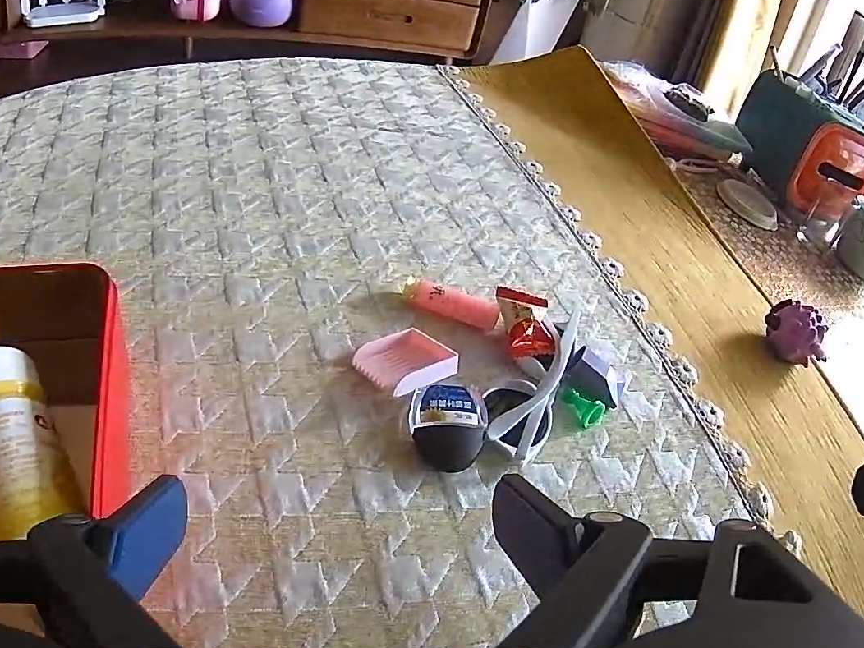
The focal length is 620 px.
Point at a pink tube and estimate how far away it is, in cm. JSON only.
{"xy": [454, 304], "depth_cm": 36.6}
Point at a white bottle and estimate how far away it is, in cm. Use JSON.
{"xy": [16, 463], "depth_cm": 20.8}
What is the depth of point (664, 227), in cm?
50.5
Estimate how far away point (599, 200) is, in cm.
51.1
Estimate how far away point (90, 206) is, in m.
0.40
